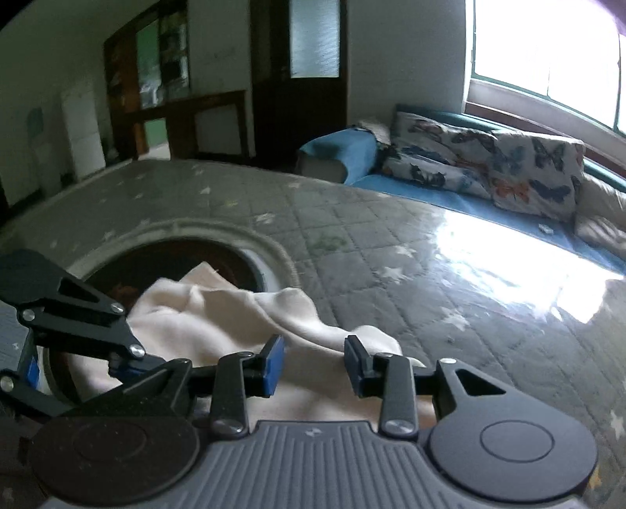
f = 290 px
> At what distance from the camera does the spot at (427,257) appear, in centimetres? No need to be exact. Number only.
28
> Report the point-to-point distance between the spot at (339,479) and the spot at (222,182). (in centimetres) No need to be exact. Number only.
44
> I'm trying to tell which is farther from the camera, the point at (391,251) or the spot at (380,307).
point at (391,251)
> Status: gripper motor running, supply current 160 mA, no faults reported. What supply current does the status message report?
160 mA
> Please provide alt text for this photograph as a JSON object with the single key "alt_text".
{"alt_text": "A gripper's two jaws near a pale cloth on a shiny patterned surface, with furniture and a bright window in the background."}
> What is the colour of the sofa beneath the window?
Blue
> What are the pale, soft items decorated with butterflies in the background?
They are cushions with a butterfly print.
